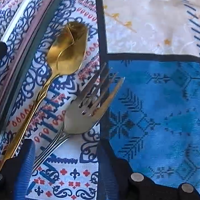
The extra depth of pixel (15, 25) over the silver fork near (86, 107) is 2.6 cm.
The distance from the camera to the gold spoon near (66, 53) is 13.5 cm.
Between pixel (24, 1) and pixel (73, 49), the lens is nearest to pixel (73, 49).
